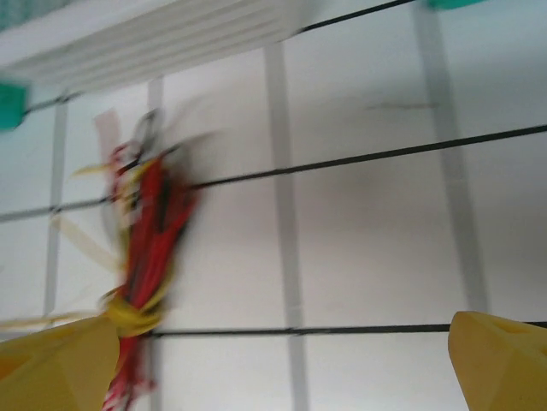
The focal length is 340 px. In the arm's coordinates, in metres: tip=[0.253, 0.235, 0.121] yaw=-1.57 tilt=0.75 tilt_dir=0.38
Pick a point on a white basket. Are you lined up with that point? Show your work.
White basket: at (94, 44)
Going straight down, the gripper lands at: (342, 307)
Error right in the image ≈ -0.123 m
Error up in the image ≈ 0.152 m
Image right, in the arm's axes = (cos(yaw), sin(yaw)) = (cos(-1.57), sin(-1.57)) = (0.001, -1.000)
Image up, in the arm's axes = (-sin(yaw), cos(yaw)) = (1.000, 0.001)
Move = error right × image right + error up × image up = -0.123 × (0.001, -1.000) + 0.152 × (1.000, 0.001) = (0.152, 0.123) m
Goal = tip + move = (0.253, 0.235) + (0.152, 0.123) = (0.405, 0.358) m
Length of the move = √(0.152² + 0.123²) = 0.196 m
Lined up (within 0.02 m)? 0.196 ≥ 0.02, so no
